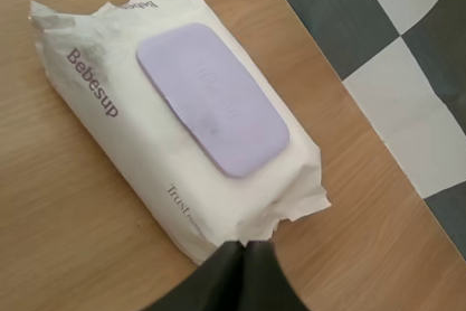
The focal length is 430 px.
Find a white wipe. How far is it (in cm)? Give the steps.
Pixel: (207, 208)
Edges: (102, 8), (273, 229)
Size in the image = √((273 - 102)² + (229 - 8)²) = 279 px
Real size ≈ 19.1 cm
Depth = focal length · real size / size in the image = 430 · 19.1 / 279 = 29.4 cm
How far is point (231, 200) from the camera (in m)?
0.276
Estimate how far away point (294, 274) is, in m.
0.356
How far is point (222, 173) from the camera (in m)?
0.278
